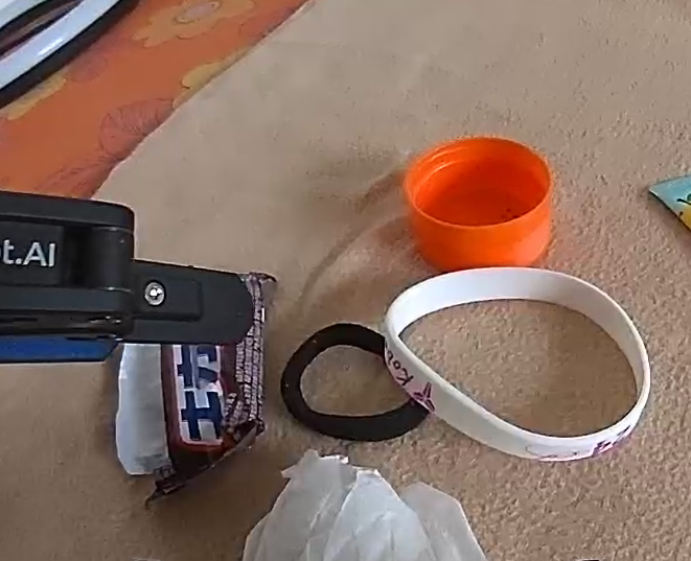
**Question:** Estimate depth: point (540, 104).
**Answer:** Somewhere near 257 mm.

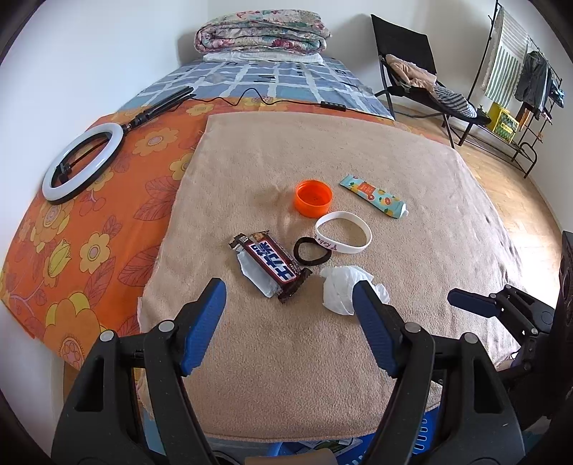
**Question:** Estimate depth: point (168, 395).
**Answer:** Somewhere near 40 mm.

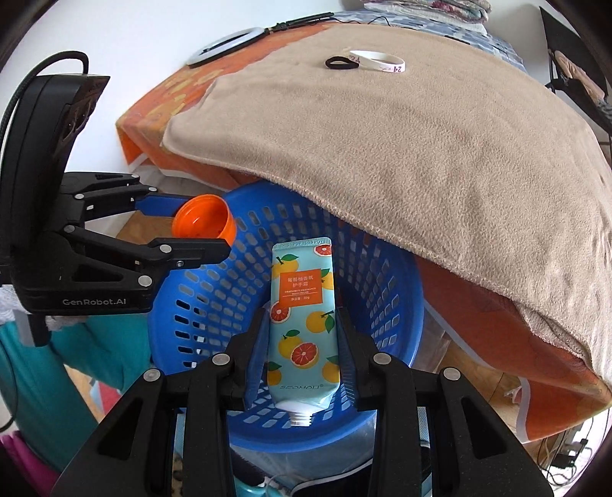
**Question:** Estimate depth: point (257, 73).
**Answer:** Somewhere near 254 mm.

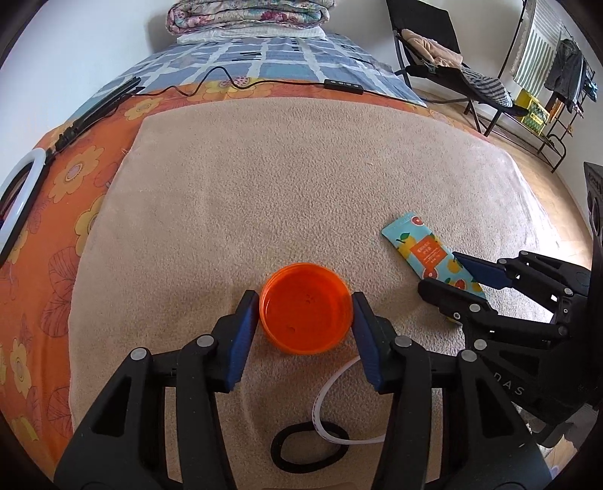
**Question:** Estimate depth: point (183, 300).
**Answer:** Somewhere near 125 mm.

